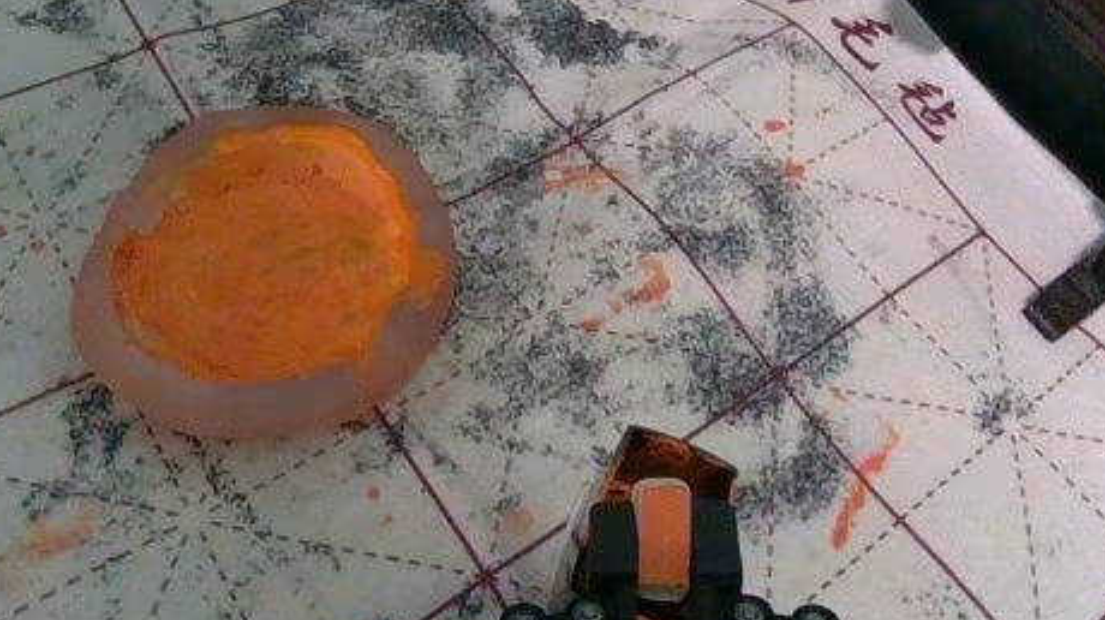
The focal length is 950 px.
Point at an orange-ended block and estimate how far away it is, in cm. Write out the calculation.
Location: (664, 529)
Edge pixels: (660, 479), (660, 599)
Span in the image = 599 - 479 = 120 px
Actual span: about 1.9 cm
Depth = focal length * actual span / span in the image = 950 * 1.9 / 120 = 15.0 cm
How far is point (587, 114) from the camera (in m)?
0.313
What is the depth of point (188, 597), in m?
0.211
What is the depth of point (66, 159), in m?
0.272
